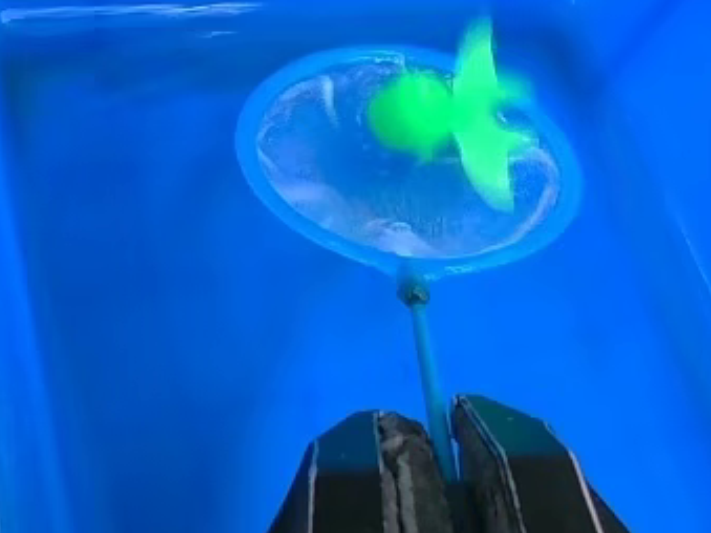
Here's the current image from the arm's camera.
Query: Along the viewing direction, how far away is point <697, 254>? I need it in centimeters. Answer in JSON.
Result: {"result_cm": 23.4}
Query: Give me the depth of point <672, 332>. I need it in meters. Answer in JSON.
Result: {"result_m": 0.234}
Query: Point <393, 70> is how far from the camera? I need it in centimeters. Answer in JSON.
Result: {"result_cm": 18.7}
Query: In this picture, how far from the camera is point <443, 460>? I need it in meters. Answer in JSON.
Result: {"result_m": 0.094}
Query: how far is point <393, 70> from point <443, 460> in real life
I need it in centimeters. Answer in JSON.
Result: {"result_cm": 11.3}
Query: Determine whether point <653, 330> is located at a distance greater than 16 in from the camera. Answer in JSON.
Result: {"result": false}
